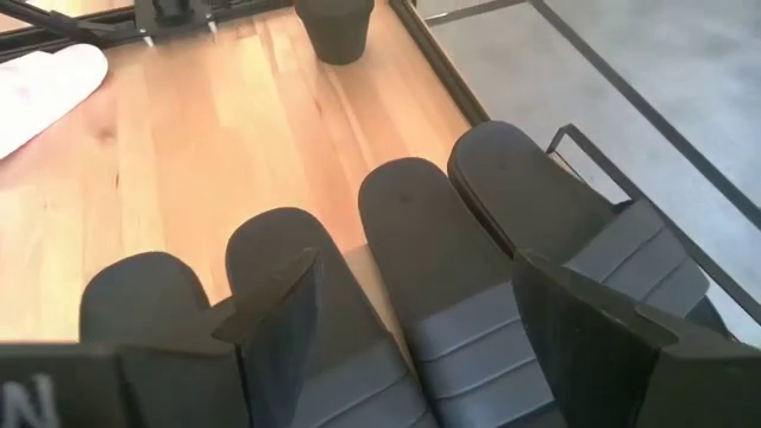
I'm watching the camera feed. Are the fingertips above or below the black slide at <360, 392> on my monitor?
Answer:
above
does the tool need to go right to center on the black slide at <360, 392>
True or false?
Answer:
false
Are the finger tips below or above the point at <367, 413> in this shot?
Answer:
above
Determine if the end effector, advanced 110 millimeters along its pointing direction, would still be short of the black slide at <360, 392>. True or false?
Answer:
false
